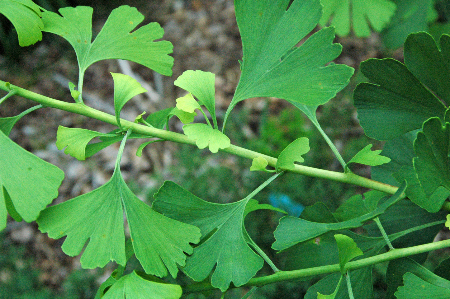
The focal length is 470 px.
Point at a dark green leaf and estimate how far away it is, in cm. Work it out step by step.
Position in the image: (314, 229)
Edges: (272, 245), (400, 198)
Span in pixels = sqrt((400 - 272)**2 + (245 - 198)**2) = 136 px
Actual span ~ 6.3 cm
Depth = focal length * actual span / span in pixels = 470 * 6.3 / 136 = 21.8 cm
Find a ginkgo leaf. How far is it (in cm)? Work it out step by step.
Position in the image: (109, 228)
Edges: (43, 211), (191, 248)
Span in pixels = sqrt((191 - 43)**2 + (248 - 211)**2) = 153 px
Actual span ~ 7.4 cm
Depth = focal length * actual span / span in pixels = 470 * 7.4 / 153 = 22.7 cm
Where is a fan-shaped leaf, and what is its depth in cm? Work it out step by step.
Position in the image: (112, 38)
Edges: (42, 20), (171, 52)
Span in pixels = sqrt((171 - 42)**2 + (52 - 20)**2) = 133 px
Actual span ~ 7.2 cm
Depth = focal length * actual span / span in pixels = 470 * 7.2 / 133 = 25.4 cm
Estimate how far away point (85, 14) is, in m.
0.260
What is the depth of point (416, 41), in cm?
21.5
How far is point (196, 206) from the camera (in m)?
0.243
